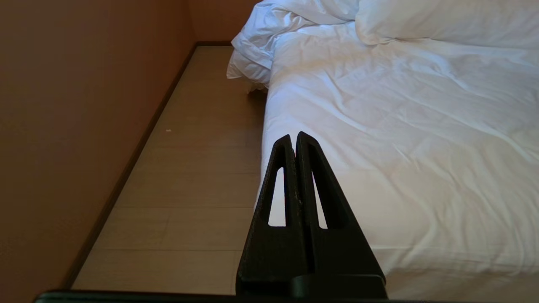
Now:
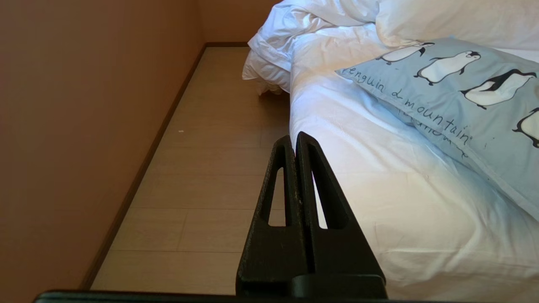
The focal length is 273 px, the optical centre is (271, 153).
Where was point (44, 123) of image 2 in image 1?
[19, 124]
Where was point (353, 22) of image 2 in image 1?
[335, 21]
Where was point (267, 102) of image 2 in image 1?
[254, 101]
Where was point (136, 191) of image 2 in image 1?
[121, 190]
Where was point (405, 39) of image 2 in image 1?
[384, 37]
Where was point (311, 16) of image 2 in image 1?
[292, 14]
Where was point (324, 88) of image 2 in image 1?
[297, 86]
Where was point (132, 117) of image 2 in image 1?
[116, 116]
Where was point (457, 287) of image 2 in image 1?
[414, 283]
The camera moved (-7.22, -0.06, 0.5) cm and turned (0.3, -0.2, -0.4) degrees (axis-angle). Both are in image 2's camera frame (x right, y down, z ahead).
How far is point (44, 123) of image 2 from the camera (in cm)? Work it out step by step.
Match in image 1: (19, 124)
Lens distortion: too large to triangulate
Depth by eye ≈ 80.1 cm
